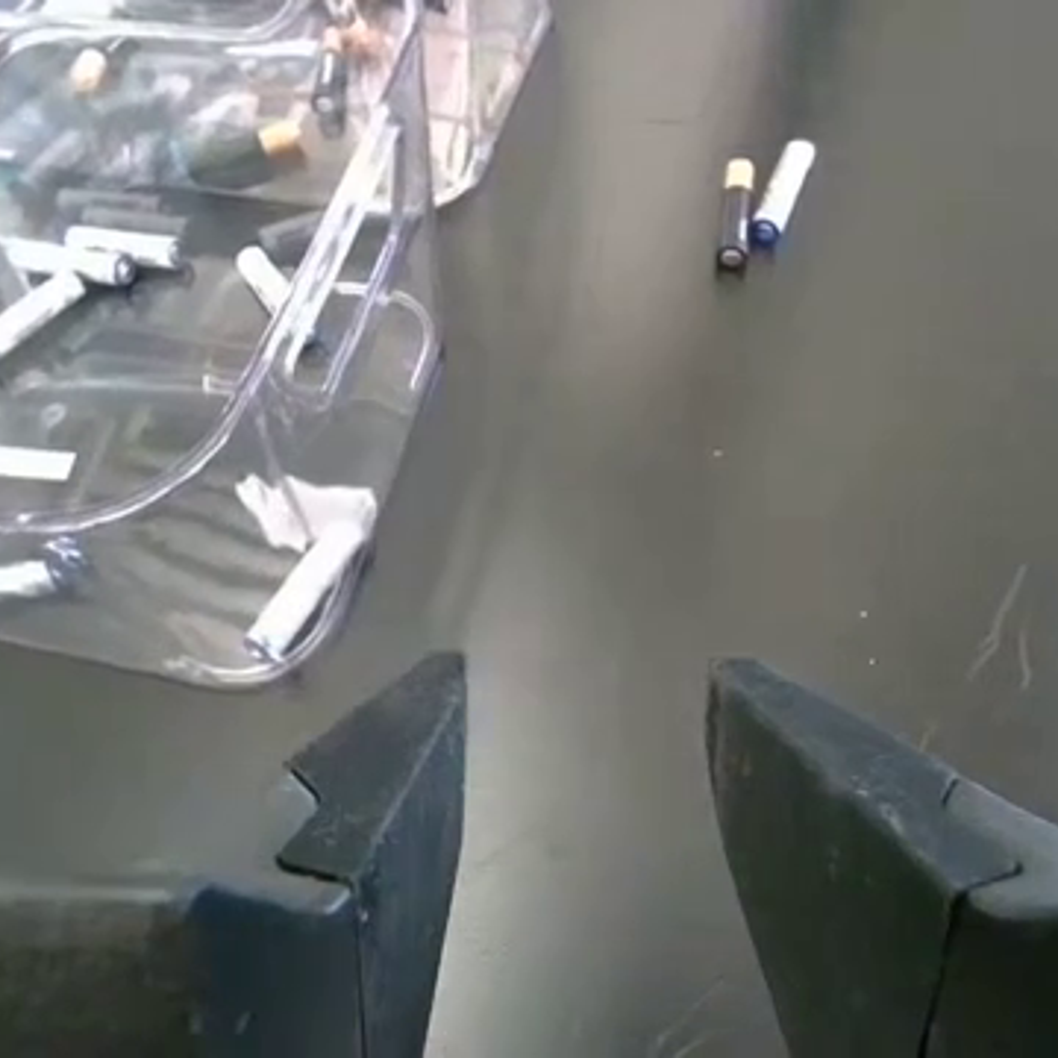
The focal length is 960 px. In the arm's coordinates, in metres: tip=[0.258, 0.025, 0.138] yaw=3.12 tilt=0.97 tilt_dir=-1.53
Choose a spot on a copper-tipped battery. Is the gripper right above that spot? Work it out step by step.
Copper-tipped battery: pixel (739, 177)
Going straight down, the gripper lands at: (606, 949)
Error right in the picture ≈ 0.060 m
Error up in the picture ≈ 0.238 m
Picture right, in the arm's axes = (cos(yaw), sin(yaw)) = (cos(3.12), sin(3.12)) = (-1.000, 0.022)
Picture up, in the arm's axes = (-sin(yaw), cos(yaw)) = (-0.022, -1.000)
Move = error right × picture right + error up × picture up = 0.060 × (-1.000, 0.022) + 0.238 × (-0.022, -1.000) = (-0.065, -0.237) m
Target = tip + move = (0.258, 0.025) + (-0.065, -0.237) = (0.193, -0.212) m
Length of the move = √((-0.065)² + (-0.237)²) = 0.246 m
Lined up (within 0.02 m)? 0.246 ≥ 0.02, so no
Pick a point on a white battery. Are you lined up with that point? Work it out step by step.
White battery: pixel (45, 304)
Going straight down, the gripper lands at: (606, 949)
Error right in the picture ≈ -0.175 m
Error up in the picture ≈ 0.200 m
Picture right, in the arm's axes = (cos(yaw), sin(yaw)) = (cos(3.12), sin(3.12)) = (-1.000, 0.022)
Picture up, in the arm's axes = (-sin(yaw), cos(yaw)) = (-0.022, -1.000)
Move = error right × picture right + error up × picture up = -0.175 × (-1.000, 0.022) + 0.200 × (-0.022, -1.000) = (0.171, -0.204) m
Target = tip + move = (0.258, 0.025) + (0.171, -0.204) = (0.429, -0.179) m
Length of the move = √(0.171² + (-0.204)²) = 0.266 m
Lined up (within 0.02 m)? 0.266 ≥ 0.02, so no
